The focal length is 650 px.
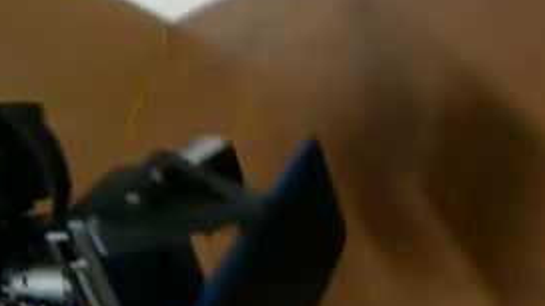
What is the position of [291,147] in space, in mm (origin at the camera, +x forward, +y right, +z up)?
(611, 20, 6)

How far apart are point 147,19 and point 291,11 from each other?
0.402 meters

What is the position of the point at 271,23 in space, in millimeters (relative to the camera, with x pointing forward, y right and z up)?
(745, 1, 150)

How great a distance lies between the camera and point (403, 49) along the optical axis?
51.9 cm

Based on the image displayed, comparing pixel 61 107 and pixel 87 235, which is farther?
pixel 61 107

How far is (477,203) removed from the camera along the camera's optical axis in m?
0.400

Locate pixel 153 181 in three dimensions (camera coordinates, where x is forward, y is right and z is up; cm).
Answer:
(32.7, -5.7, -1.3)

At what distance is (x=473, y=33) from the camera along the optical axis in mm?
456

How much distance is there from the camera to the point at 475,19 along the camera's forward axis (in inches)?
18.05

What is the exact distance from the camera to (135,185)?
322 mm

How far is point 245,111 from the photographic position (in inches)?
28.27

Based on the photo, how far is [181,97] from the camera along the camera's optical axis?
896 mm

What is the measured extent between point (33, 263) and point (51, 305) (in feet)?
0.078

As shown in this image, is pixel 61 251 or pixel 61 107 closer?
pixel 61 251

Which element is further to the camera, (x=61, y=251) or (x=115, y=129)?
(x=115, y=129)

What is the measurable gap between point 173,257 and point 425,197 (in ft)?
0.581

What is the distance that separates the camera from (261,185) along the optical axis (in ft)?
2.079

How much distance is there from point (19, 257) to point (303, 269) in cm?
15.0

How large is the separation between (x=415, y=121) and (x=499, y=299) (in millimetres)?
158

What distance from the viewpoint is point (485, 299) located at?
0.372m

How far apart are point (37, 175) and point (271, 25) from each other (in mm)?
415
